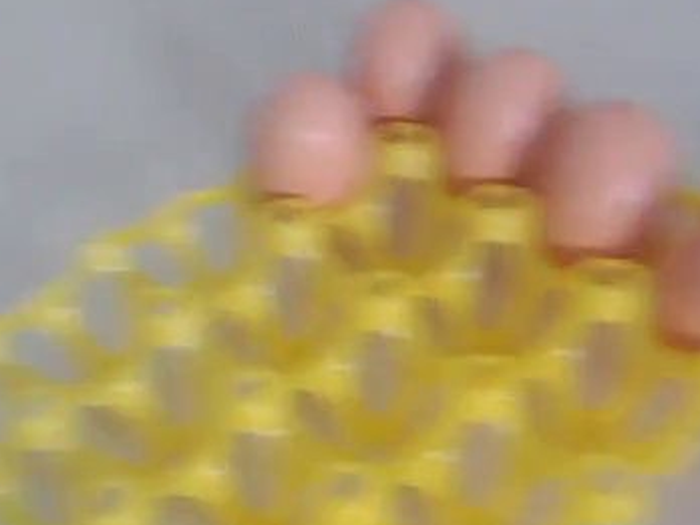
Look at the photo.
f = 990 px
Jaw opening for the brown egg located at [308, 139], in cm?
4.1

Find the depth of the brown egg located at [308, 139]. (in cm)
32.7

